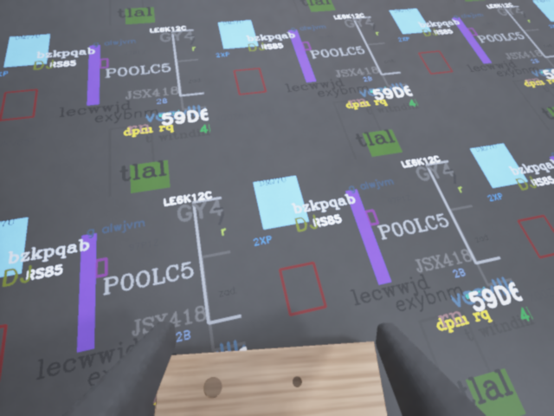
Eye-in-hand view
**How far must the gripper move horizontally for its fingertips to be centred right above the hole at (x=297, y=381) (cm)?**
around 2.1 cm

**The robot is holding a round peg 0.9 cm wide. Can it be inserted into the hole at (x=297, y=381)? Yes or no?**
no

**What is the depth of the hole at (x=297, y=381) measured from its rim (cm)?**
around 0.4 cm

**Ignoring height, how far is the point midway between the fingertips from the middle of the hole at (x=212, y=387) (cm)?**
around 3.2 cm

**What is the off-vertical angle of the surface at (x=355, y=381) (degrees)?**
around 90°

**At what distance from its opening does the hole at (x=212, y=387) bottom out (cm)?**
around 0.3 cm

